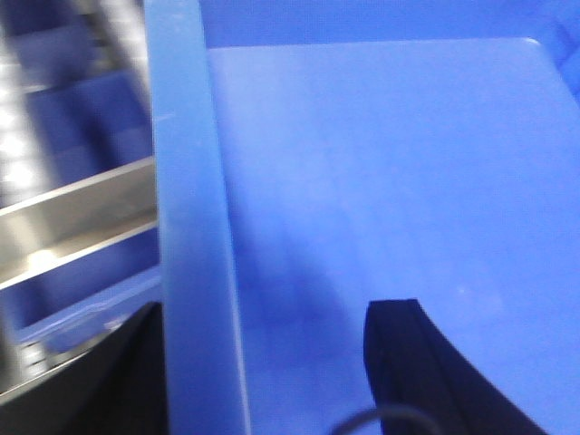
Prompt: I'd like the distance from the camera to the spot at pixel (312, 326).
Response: I'd say 23.9 cm.

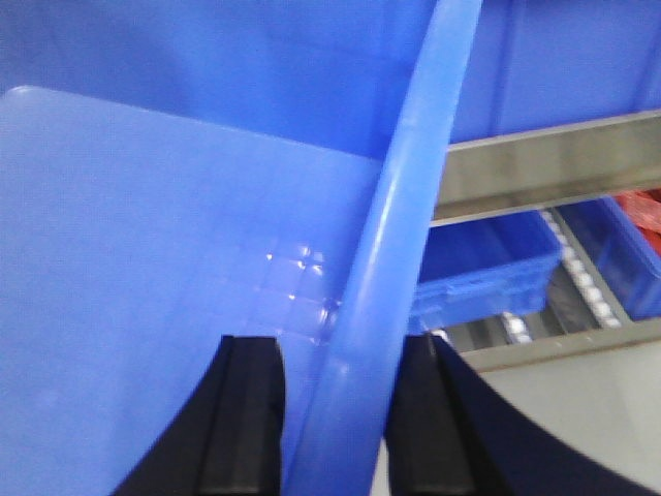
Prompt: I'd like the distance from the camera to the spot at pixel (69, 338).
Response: I'd say 27.0 cm.

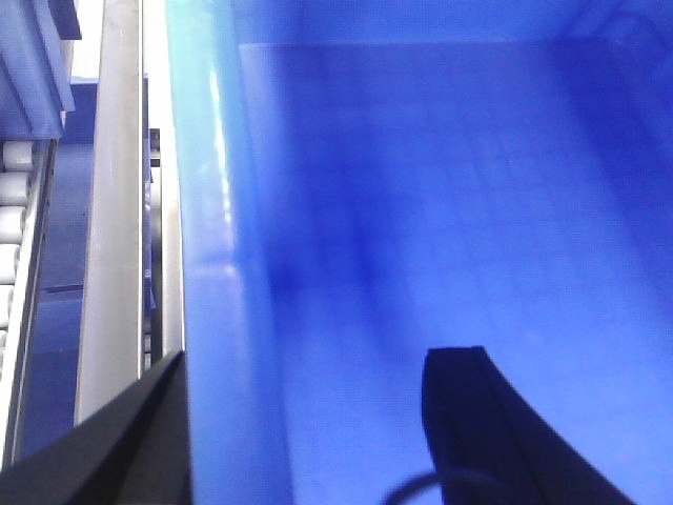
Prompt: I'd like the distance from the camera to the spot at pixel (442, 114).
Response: I'd say 32.0 cm.

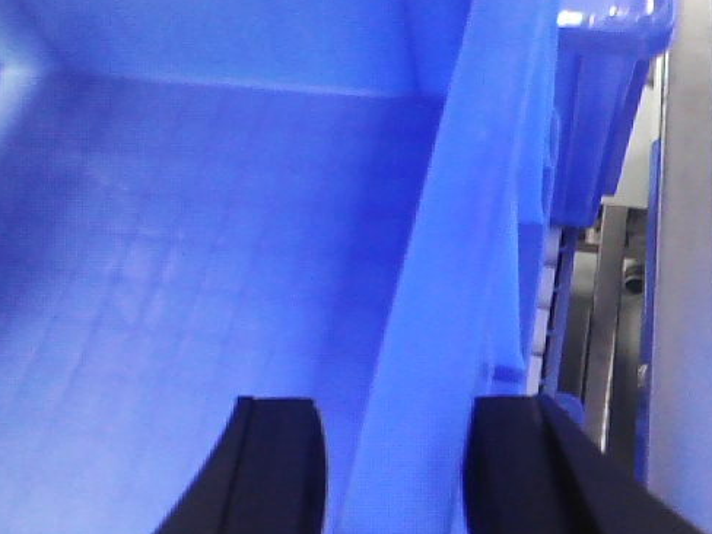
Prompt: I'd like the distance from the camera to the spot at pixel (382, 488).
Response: I'd say 11.5 cm.

